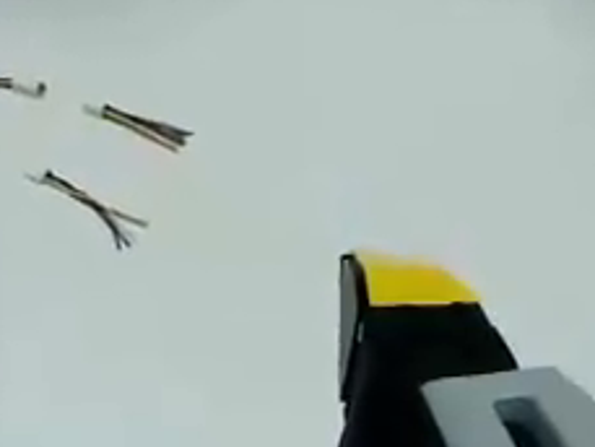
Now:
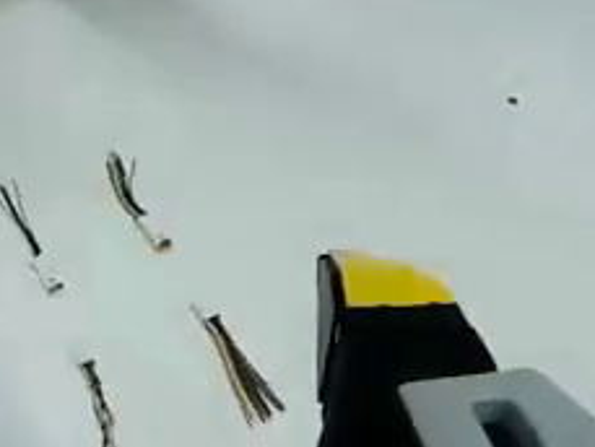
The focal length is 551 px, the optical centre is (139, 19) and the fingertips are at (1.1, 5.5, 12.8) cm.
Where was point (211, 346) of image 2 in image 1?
[119, 127]
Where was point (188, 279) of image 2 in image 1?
[70, 98]
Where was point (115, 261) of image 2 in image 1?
[13, 115]
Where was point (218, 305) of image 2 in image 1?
[102, 99]
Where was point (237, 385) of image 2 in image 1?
[153, 135]
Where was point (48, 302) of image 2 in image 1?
out of view
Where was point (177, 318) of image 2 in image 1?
[81, 125]
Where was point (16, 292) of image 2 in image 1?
out of view
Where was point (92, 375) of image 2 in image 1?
[57, 180]
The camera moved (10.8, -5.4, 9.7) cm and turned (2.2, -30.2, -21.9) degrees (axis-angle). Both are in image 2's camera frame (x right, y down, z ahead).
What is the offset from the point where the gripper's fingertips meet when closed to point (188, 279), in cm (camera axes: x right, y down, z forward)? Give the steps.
In image 1: (70, 98)
Lens distortion: significant, but it mostly cancels in the depth
Corrected for the turn = (70, 98) rotated by (-2.2, 30.2, 21.9) degrees = (334, 150)
Disparity in x = 334 − 188 = 146 px
Pixels from centre = 334 − 139 = 195 px
Depth = (focal length × move right − pixels from centre × move ahead) / disparity = (551 × 10.8 − 195 × 9.7) / 146 = (5950.8 − 1891.5) / 146 = 4059.3 / 146 = 27.8 cm
Right of the camera ≈ 2.7 cm
Down from the camera ≈ 14.3 cm
From the fingertips = (right, down, depth) − fingertips = (2.7, 14.3, 27.8) − (1.1, 5.5, 12.8) = (1.6, 8.8, 15.0) cm
Between the fingers? no
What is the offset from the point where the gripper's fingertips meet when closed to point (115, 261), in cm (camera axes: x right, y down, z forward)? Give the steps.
In image 1: (13, 115)
Lens distortion: significant, but it mostly cancels in the depth
Corrected for the turn = (13, 115) rotated by (-2.2, 30.2, 21.9) degrees = (271, 139)
Disparity in x = 271 − 115 = 156 px
Pixels from centre = 271 − 139 = 132 px
Depth = (focal length × move right − pixels from centre × move ahead) / disparity = (551 × 10.8 − 132 × 9.7) / 156 = (5950.8 − 1280.4) / 156 = 4670.4 / 156 = 29.9 cm
Right of the camera ≈ -1.4 cm
Down from the camera ≈ 14.1 cm
From the fingertips = (right, down, depth) − fingertips = (-1.4, 14.1, 29.9) − (1.1, 5.5, 12.8) = (-2.5, 8.6, 17.1) cm
Between the fingers? no
